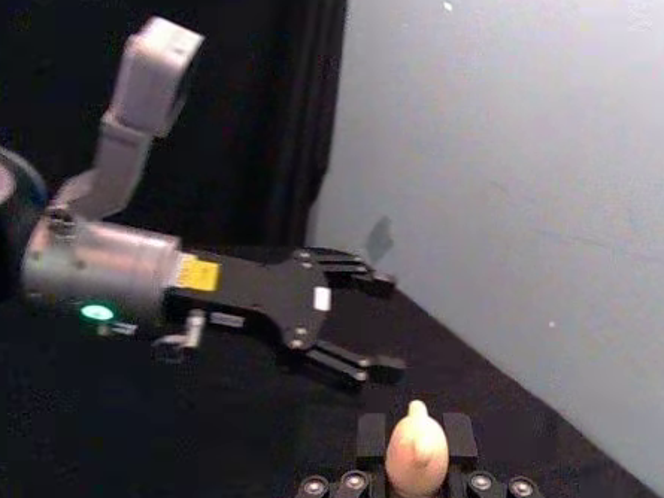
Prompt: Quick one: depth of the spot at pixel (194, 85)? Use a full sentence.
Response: The image puts the spot at pixel (194, 85) at a depth of 96.7 cm.

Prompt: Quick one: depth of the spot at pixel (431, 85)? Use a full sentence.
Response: The image puts the spot at pixel (431, 85) at a depth of 74.6 cm.

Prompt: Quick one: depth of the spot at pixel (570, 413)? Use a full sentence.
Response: The image puts the spot at pixel (570, 413) at a depth of 54.5 cm.

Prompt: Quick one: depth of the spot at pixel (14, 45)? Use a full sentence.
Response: The image puts the spot at pixel (14, 45) at a depth of 86.7 cm.

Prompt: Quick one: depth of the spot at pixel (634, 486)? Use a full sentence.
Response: The image puts the spot at pixel (634, 486) at a depth of 45.2 cm.

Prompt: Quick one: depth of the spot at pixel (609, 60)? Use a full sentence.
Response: The image puts the spot at pixel (609, 60) at a depth of 50.8 cm.

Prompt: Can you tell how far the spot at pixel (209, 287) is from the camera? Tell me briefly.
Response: The depth of the spot at pixel (209, 287) is 36.1 cm.

